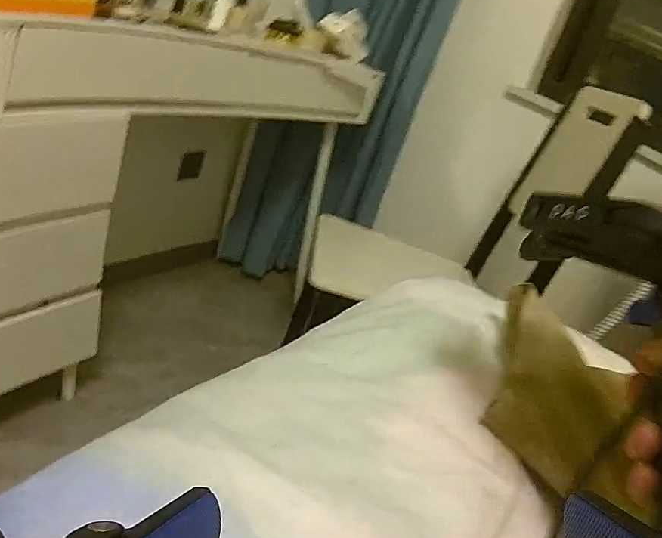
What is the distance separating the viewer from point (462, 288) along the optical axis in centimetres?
51.0

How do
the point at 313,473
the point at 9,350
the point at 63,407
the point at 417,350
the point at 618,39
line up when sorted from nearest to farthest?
the point at 313,473 → the point at 417,350 → the point at 9,350 → the point at 63,407 → the point at 618,39

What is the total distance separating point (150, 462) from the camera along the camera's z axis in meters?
0.237

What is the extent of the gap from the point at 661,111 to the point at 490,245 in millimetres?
720

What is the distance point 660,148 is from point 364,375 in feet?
4.728

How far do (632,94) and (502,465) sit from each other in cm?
155.6

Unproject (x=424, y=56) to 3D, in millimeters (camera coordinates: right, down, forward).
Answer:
(260, -641, 1595)

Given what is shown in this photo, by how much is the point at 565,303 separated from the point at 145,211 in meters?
1.242

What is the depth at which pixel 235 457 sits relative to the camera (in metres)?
0.253

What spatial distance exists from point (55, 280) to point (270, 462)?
0.805 metres

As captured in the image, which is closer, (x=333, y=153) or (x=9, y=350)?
(x=9, y=350)

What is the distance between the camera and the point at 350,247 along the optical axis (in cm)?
120.9

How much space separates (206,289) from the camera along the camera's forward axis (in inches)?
67.93

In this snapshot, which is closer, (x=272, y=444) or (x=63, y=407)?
(x=272, y=444)

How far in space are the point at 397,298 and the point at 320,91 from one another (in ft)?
3.233

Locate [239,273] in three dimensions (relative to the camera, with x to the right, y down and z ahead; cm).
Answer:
(-30.2, 1.2, 187.6)

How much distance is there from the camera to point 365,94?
4.931 feet

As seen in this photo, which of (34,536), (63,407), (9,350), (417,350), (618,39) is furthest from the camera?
(618,39)

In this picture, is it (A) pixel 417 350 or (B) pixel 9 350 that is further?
(B) pixel 9 350

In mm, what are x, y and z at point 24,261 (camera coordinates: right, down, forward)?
(-506, -29, 840)

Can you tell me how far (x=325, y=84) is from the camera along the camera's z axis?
4.382 ft

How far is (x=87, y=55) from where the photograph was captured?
0.782 metres

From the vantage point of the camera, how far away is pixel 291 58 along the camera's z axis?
117.6 cm
